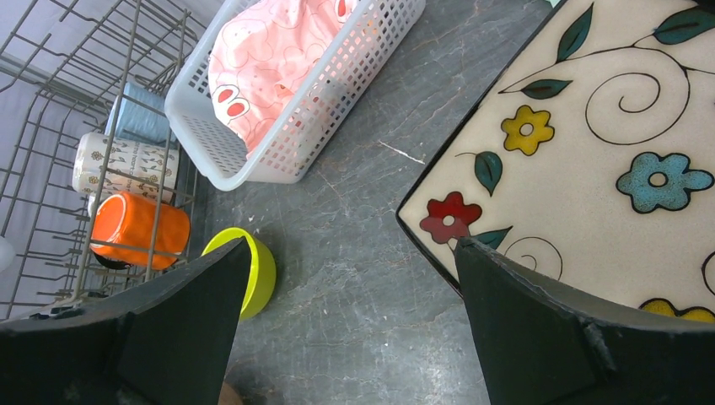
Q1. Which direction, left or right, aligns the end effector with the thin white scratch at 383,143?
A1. right

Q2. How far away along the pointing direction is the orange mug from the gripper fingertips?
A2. 187 mm

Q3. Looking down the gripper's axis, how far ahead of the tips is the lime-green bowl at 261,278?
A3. 106 mm

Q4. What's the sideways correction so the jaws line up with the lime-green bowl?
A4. left by 100 mm

